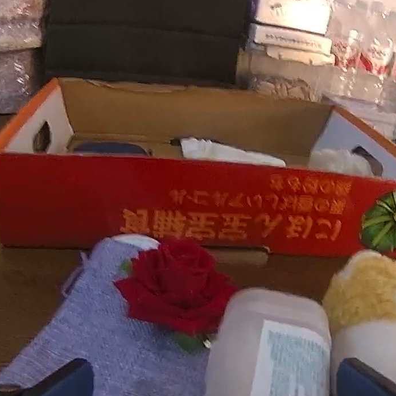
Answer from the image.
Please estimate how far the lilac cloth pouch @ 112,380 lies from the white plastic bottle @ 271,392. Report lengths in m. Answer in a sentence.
The straight-line distance between the lilac cloth pouch @ 112,380 and the white plastic bottle @ 271,392 is 0.090 m.
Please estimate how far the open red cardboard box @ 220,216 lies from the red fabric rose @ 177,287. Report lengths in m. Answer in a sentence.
The straight-line distance between the open red cardboard box @ 220,216 and the red fabric rose @ 177,287 is 0.095 m.
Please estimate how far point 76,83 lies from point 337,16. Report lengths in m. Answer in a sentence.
The straight-line distance between point 76,83 and point 337,16 is 0.417 m.
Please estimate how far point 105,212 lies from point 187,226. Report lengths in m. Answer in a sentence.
The straight-line distance between point 105,212 and point 187,226 is 0.055 m.
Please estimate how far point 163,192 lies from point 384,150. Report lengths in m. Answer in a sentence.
The straight-line distance between point 163,192 and point 384,150 is 0.234 m.
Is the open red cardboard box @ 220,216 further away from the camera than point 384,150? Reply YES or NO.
NO
